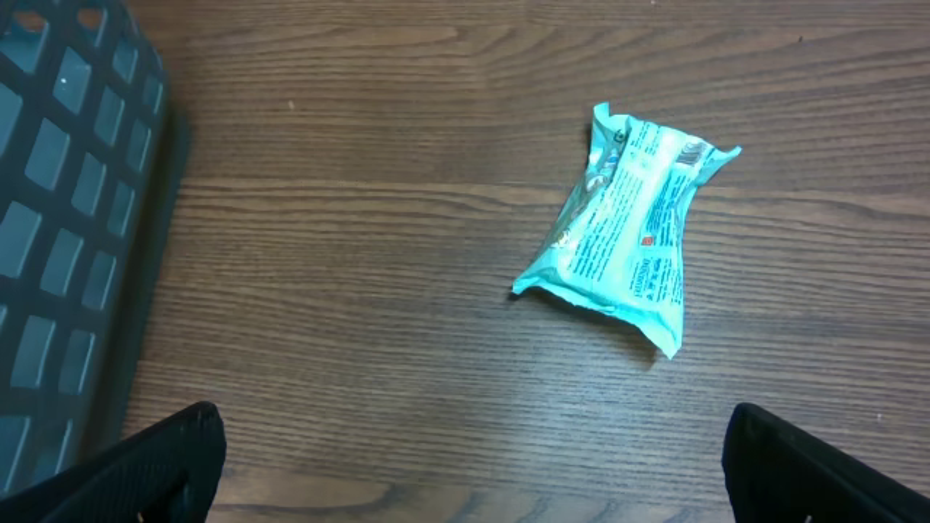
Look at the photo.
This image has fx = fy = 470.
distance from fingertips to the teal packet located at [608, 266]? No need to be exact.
14 centimetres from the fingertips.
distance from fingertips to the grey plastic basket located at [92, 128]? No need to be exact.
21 centimetres from the fingertips.
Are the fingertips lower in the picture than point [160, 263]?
Yes.
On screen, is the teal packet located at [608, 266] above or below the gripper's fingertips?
In the shot, the teal packet located at [608, 266] is above the gripper's fingertips.
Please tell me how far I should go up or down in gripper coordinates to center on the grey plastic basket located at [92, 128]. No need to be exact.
Move the gripper 4 centimetres up.
